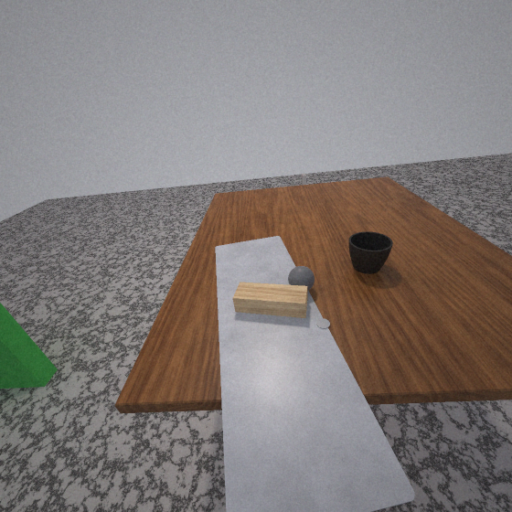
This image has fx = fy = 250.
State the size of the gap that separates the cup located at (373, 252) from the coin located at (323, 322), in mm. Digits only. 171
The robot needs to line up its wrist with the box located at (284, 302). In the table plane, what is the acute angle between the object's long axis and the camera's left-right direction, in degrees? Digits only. 13
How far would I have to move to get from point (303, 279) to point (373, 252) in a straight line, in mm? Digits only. 164
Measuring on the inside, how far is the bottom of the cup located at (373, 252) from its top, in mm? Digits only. 64
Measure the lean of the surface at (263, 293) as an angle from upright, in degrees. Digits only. 90
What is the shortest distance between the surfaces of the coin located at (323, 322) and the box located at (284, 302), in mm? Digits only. 21
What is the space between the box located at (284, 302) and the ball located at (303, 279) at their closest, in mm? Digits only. 7
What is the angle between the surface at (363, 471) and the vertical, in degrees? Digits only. 90
